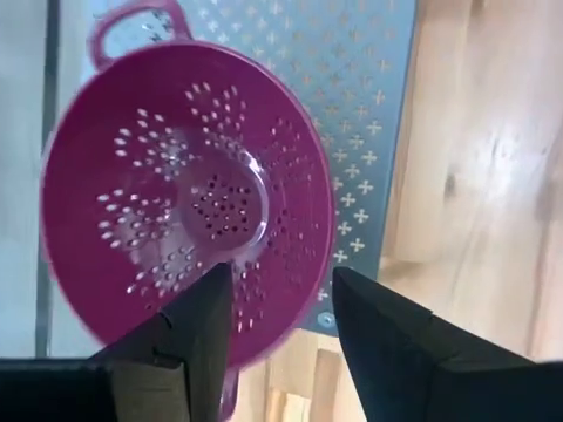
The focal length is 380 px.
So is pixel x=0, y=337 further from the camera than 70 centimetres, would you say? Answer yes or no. yes
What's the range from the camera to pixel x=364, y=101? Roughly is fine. It's about 21 centimetres away.
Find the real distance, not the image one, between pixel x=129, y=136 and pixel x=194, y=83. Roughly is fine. Estimated: 5 centimetres.
